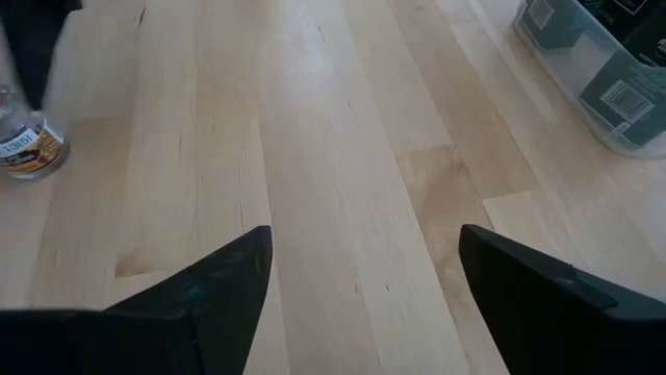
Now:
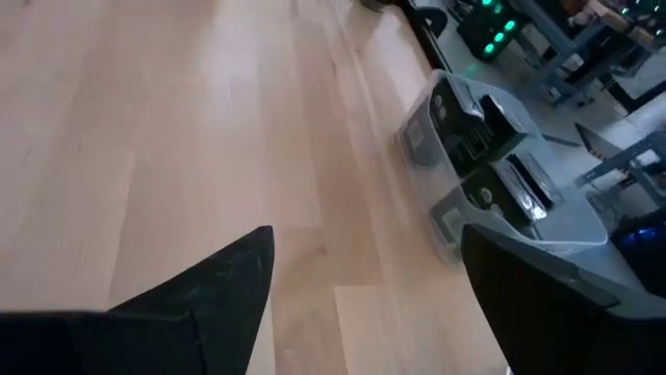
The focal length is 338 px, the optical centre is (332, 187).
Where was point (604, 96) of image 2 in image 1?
out of view
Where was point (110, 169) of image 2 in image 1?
[244, 137]
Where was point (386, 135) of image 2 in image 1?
[502, 29]
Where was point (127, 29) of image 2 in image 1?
[219, 14]
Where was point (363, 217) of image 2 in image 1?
[497, 123]
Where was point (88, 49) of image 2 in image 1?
[196, 42]
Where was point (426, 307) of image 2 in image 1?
[601, 205]
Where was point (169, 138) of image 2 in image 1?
[282, 97]
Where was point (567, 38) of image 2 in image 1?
out of view
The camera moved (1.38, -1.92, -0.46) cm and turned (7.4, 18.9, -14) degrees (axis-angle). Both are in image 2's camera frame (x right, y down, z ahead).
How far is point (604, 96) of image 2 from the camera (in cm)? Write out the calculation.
Match in image 1: out of view, so can't triangulate
Estimated depth ≈ 445.0 cm
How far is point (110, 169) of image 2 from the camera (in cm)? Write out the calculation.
Match in image 1: (244, 137)
Lens distortion: small
Corrected for the turn = (244, 137) rotated by (-7.4, -18.9, 14) degrees = (125, 140)
Parallax in y = 140 - 169 = -29 px
Pixels from centre = 140 - 187 = -47 px
Depth = (focal length * move down - pixels from centre * move ahead) / parallax = (338 * (-1.92) - (-47) * (-0.46)) / (-29) = (-648.96 - 21.62) / (-29) = -670.58 / (-29) = 23.1 cm
